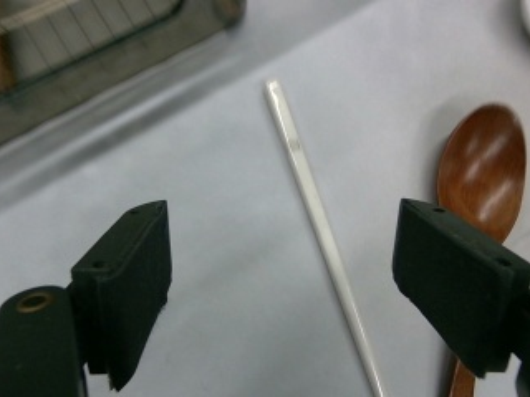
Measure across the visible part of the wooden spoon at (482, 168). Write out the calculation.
Real span ≈ 3.8 cm
Opposite edges: (441, 158), (524, 179)
Apparent span = √((524 − 441)² + (179 − 158)²) = 86 px
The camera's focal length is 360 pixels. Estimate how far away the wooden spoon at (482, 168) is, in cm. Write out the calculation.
Depth = focal length × real span ÷ apparent span = 360 × 3.8 ÷ 86 = 15.9 cm
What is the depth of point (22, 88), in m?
0.122
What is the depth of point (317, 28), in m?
0.173
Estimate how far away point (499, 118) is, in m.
0.156
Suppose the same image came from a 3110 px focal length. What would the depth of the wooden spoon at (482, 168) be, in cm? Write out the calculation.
Depth = focal length × real span ÷ apparent span = 3110 × 3.8 ÷ 86 = 137.4 cm
